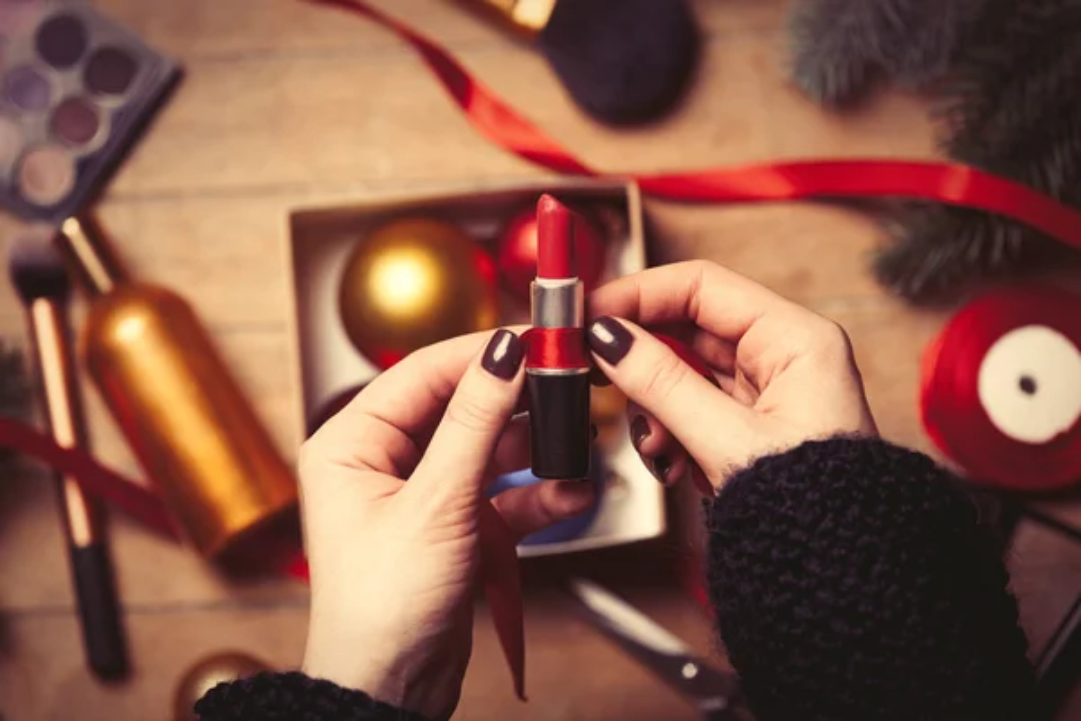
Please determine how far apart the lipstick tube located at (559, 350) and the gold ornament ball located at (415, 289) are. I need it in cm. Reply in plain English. That's roughly 10.3 centimeters.
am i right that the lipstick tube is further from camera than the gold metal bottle no
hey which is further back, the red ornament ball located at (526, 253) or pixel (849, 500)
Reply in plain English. The red ornament ball located at (526, 253) is more distant.
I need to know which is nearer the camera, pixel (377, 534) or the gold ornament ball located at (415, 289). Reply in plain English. That's pixel (377, 534).
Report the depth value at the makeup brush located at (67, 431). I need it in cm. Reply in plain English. It's 56.1 centimeters away.
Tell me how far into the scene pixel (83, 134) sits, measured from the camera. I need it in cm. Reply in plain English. 57.8 centimeters, roughly.
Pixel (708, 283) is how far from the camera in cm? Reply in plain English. I'd say 45.4 centimeters.
